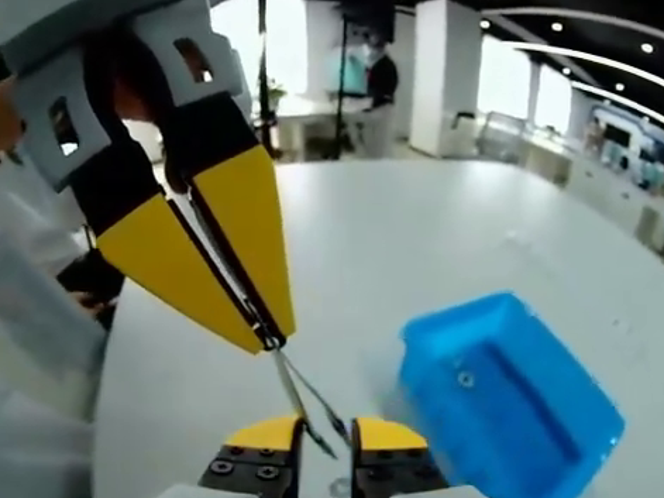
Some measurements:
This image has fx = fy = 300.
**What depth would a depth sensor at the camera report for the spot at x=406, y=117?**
358 cm

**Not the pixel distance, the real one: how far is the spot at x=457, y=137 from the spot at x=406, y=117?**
93 cm

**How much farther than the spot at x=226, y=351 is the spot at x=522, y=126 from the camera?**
200 cm

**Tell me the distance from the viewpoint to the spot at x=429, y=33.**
283 cm

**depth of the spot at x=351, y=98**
179 cm

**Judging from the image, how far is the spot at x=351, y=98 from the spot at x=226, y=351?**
190 cm

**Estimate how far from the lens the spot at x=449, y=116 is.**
315 cm

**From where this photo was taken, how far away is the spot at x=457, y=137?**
289 cm

